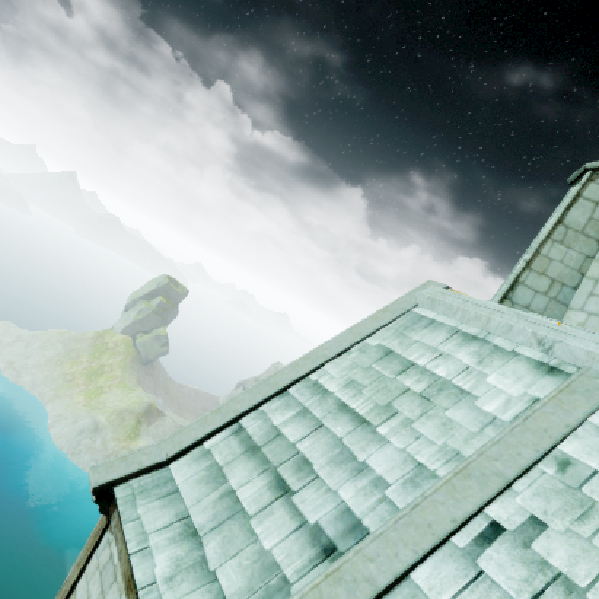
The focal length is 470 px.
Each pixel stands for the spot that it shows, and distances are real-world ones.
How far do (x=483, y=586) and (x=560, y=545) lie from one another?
2.98 feet

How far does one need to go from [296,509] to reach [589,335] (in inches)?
198

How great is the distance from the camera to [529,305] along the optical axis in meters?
9.61

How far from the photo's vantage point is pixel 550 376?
6916mm

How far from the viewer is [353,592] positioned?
5007 millimetres

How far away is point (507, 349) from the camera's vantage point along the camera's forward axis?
303 inches

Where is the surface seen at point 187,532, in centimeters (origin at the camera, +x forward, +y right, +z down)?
(643, -157, 323)

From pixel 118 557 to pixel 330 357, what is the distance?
15.4ft

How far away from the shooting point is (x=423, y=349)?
27.6ft

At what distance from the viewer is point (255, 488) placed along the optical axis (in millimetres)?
6779

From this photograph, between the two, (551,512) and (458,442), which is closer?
(551,512)

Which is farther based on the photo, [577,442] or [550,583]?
[577,442]

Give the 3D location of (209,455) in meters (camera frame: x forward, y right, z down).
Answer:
(7.71, -1.51, 2.59)

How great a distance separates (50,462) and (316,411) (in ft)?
222

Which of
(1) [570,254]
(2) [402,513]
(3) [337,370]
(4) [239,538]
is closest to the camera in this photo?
(2) [402,513]

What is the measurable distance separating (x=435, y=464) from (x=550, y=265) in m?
5.52

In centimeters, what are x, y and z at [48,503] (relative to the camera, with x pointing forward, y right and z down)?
(5766, -3158, 2566)

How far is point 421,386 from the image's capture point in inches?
298

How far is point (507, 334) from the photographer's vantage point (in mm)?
7939

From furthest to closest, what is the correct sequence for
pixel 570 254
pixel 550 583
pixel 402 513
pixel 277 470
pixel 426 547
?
pixel 570 254 > pixel 277 470 > pixel 402 513 > pixel 426 547 > pixel 550 583

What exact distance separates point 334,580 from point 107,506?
429 cm

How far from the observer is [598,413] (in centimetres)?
613

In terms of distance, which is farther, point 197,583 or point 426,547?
point 197,583
